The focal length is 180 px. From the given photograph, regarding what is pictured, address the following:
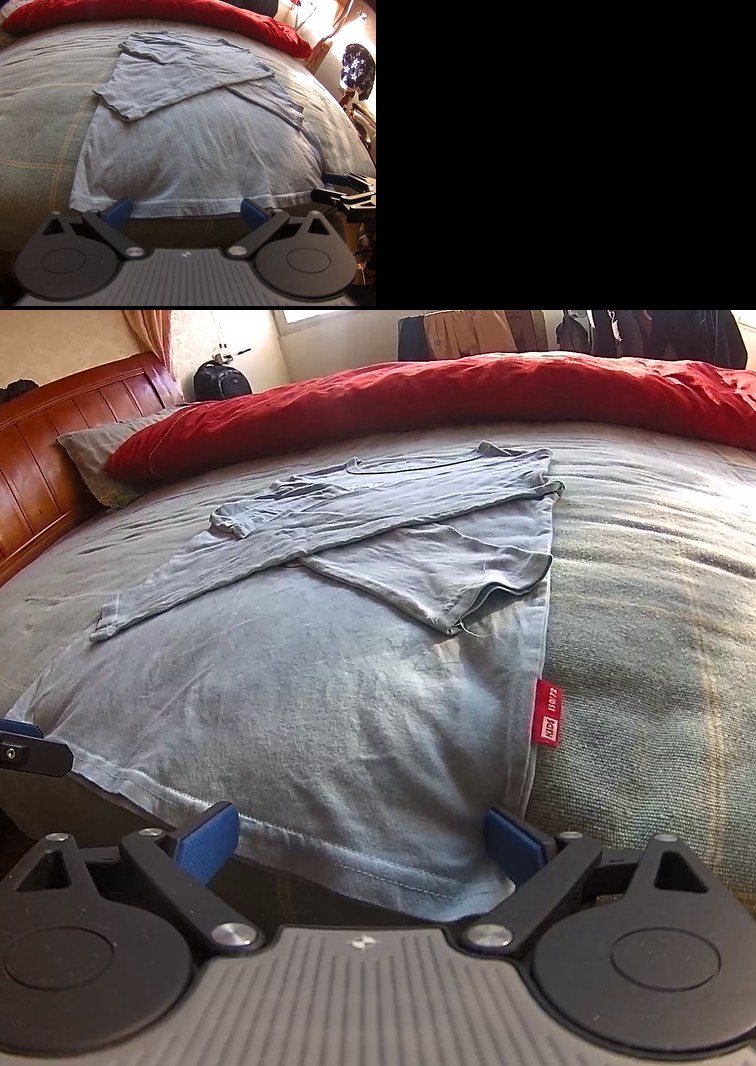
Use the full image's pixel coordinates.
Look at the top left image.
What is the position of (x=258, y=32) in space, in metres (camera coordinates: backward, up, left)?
(-0.671, 0.649, -0.373)

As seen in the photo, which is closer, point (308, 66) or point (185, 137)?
point (185, 137)

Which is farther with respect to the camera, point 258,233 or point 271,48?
point 271,48

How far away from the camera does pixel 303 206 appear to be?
0.205 metres

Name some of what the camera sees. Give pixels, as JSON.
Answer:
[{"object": "window", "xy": [319, 17]}]

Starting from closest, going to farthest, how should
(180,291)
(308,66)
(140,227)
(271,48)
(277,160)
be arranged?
(180,291), (140,227), (277,160), (271,48), (308,66)

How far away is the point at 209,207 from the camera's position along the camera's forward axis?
0.533 ft

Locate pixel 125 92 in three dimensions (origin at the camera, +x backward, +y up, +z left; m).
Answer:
(-0.220, 0.091, 0.083)

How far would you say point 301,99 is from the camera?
1.182ft

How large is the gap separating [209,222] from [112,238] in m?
0.113

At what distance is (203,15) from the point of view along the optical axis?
0.596 metres

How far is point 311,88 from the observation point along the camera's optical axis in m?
0.485

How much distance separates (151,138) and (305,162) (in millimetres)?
229

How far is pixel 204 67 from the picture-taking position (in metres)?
0.301

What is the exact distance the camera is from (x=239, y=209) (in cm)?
16.9

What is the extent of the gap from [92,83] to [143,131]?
137mm

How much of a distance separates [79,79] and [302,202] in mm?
387

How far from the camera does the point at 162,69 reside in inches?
10.91
